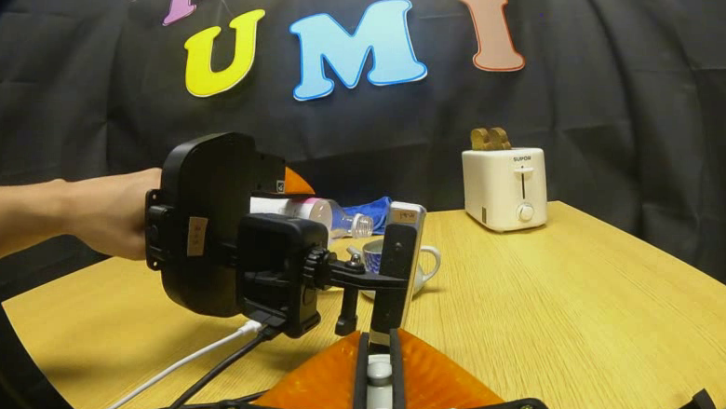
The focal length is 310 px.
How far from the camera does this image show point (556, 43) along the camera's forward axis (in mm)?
591

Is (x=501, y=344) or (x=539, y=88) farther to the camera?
(x=539, y=88)

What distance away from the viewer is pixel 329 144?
74.1 centimetres

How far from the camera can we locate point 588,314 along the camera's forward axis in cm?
21.1

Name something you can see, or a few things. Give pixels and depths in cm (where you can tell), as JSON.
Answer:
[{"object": "wooden table", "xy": [598, 329], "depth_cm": 18.3}, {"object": "phone", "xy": [399, 262]}, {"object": "white toaster", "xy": [505, 187], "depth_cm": 48.3}, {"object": "bottle", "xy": [311, 211]}, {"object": "blue coaster", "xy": [370, 212]}, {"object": "small white teapot lid", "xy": [379, 390], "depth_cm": 9.0}]

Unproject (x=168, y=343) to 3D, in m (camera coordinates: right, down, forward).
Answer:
(-0.228, 0.180, 0.254)

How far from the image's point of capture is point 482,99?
2.194 ft

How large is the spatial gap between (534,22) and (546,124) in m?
0.36

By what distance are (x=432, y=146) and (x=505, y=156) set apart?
0.26 metres

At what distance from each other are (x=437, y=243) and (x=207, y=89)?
2.607 feet

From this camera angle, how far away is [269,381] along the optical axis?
201 millimetres

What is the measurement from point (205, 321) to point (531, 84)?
2.936ft

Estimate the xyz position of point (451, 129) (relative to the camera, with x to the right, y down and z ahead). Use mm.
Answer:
(219, -210, 694)

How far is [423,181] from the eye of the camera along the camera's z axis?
731 mm

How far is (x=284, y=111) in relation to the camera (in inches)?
29.02

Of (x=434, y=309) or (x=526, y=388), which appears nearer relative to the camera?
(x=526, y=388)

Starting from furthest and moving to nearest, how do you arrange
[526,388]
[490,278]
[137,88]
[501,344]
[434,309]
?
[137,88]
[490,278]
[434,309]
[501,344]
[526,388]

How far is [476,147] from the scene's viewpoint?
0.60 meters
